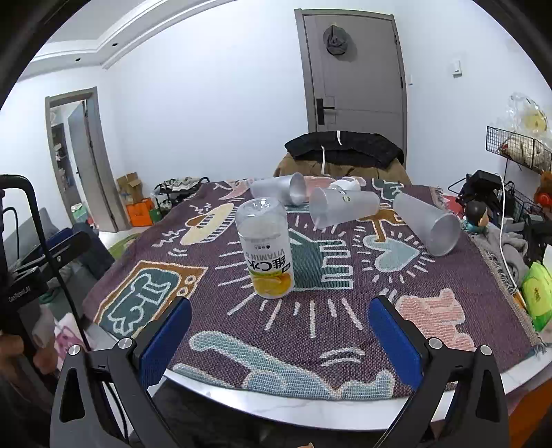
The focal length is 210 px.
Is a finger opening of 4 inches wide enough for the labelled bottle? (yes/no)
Yes.

Which way in the image, up or down, should the robot move the patterned cloth near <311, 343> to put it at the frosted translucent cup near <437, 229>?
Up.

In the frame, which way do you look from the patterned cloth near <311, 343> to find the labelled bottle: down or up?
Up.

which direction does the labelled bottle need to be dragged to reach the frosted translucent cup, right or left?
Right.

